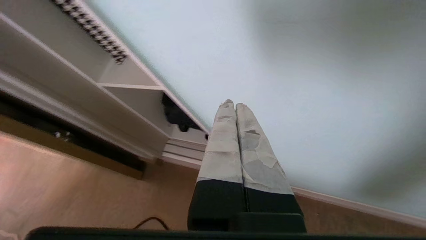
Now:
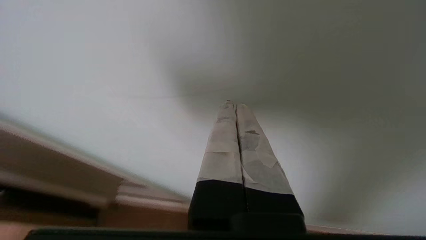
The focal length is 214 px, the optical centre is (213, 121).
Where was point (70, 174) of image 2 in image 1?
[129, 127]
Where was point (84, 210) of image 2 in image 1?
[135, 161]
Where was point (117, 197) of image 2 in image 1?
[163, 154]
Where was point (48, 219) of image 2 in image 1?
[109, 163]
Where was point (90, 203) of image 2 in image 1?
[140, 157]
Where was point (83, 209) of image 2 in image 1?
[134, 161]
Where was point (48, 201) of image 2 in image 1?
[108, 149]
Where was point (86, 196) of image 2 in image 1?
[139, 148]
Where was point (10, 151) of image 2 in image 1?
[87, 99]
